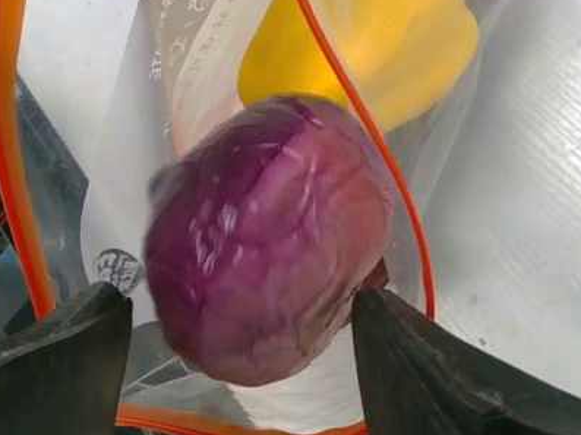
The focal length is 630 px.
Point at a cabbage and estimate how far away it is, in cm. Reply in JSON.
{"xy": [270, 230], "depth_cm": 11.7}
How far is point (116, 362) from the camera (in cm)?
13.2
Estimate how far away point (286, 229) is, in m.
0.12
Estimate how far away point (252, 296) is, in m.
0.12
